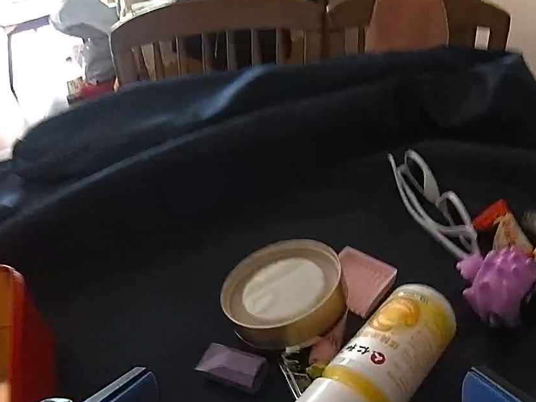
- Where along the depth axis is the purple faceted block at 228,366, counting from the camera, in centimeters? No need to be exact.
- Approx. 27 cm
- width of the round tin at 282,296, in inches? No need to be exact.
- Approx. 3 in
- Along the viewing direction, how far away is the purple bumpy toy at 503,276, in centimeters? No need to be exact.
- Approx. 28 cm
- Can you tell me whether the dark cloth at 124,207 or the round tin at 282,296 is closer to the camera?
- The round tin
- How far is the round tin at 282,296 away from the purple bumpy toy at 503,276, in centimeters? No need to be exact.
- Approx. 14 cm
